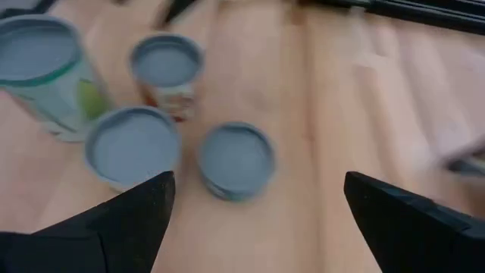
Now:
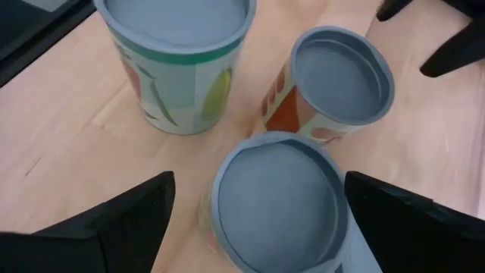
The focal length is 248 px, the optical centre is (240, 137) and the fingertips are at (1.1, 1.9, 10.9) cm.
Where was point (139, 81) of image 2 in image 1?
[27, 106]
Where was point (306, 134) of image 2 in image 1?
[163, 104]
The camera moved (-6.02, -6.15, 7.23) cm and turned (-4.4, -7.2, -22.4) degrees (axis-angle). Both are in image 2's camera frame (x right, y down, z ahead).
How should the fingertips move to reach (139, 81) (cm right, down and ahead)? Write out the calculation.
Same point in image 1: (27, 106)
Lens distortion: small
With the camera's turn undone = (27, 106) rotated by (4.4, 7.2, 22.4) degrees = (100, 22)
Disparity in y = 22 - 81 = -59 px
Pixels from centre = 22 - 137 = -115 px
Depth = (focal length · move down - pixels from centre · move ahead) / disparity = (248 · (-6.15) - (-115) · 7.23) / (-59) = (-1525.2 - (-831.45)) / (-59) = -693.75 / (-59) = 11.8 cm
Right of the camera = (x - centre x) · depth / focal length = (139 - 240) · 11.8 / 248 = -4.8 cm
Down from the camera = (y - centre y) · depth / focal length = (81 - 137) · 11.8 / 248 = -2.7 cm
From the fingertips = (right, down, depth) - fingertips = (-4.8, -2.7, 11.8) - (1.1, 1.9, 10.9) = (-5.9, -4.6, 0.9) cm
Between the fingers? no
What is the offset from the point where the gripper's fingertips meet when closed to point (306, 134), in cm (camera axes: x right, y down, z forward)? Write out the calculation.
Same point in image 1: (163, 104)
Lens distortion: small
With the camera's turn undone = (163, 104) rotated by (4.4, 7.2, 22.4) degrees = (216, 65)
Disparity in x = 216 - 306 = -90 px
Pixels from centre = 216 - 240 = -24 px
Depth = (focal length · move right - pixels from centre · move ahead) / disparity = (248 · (-6.02) - (-24) · 7.23) / (-90) = (-1492.96 - (-173.52)) / (-90) = -1319.44 / (-90) = 14.7 cm
Right of the camera = (x - centre x) · depth / focal length = (306 - 240) · 14.7 / 248 = 3.9 cm
Down from the camera = (y - centre y) · depth / focal length = (134 - 137) · 14.7 / 248 = -0.2 cm
From the fingertips = (right, down, depth) - fingertips = (3.9, -0.2, 14.7) - (1.1, 1.9, 10.9) = (2.8, -2.1, 3.8) cm
Between the fingers? no
